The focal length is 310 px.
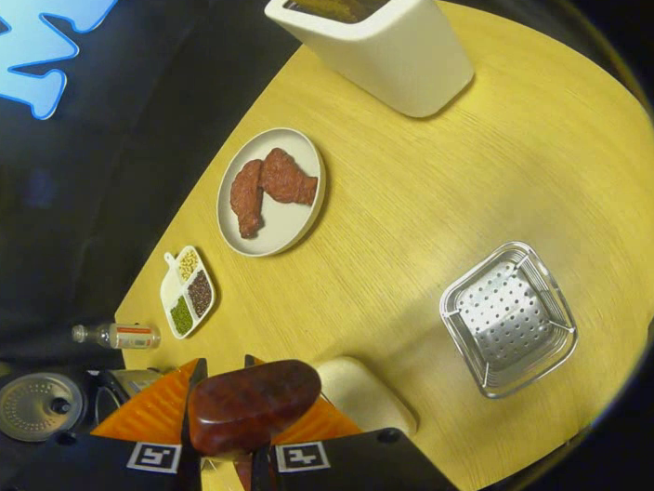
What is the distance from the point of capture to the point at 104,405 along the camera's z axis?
296mm

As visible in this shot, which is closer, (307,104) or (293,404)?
(293,404)

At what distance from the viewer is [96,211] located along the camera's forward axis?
494 millimetres

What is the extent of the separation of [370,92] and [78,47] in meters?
0.498

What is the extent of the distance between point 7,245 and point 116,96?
17.97 inches

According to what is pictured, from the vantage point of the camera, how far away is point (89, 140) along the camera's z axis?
399 millimetres

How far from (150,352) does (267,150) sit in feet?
1.848

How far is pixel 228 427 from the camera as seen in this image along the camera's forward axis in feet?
0.198

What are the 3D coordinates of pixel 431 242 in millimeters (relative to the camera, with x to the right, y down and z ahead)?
(110, -3, 296)

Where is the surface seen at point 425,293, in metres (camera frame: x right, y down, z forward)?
(0.103, 0.053, 0.290)

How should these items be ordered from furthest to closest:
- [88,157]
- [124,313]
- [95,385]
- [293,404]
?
[124,313]
[88,157]
[95,385]
[293,404]

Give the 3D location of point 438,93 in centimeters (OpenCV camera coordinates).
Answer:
(13.2, -17.1, 26.0)

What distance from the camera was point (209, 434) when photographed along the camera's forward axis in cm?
6.1

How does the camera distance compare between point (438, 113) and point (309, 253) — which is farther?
point (309, 253)

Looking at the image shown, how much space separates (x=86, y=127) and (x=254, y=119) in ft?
1.073

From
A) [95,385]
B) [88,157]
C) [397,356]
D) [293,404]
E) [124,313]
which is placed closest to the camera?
[293,404]

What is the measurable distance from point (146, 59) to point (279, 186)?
378 millimetres

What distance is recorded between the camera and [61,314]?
55.6cm

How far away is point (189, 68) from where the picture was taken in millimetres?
430

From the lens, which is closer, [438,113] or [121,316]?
[438,113]

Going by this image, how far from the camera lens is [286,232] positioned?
0.395 meters

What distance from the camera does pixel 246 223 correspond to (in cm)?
42.1

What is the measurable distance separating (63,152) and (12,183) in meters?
0.142
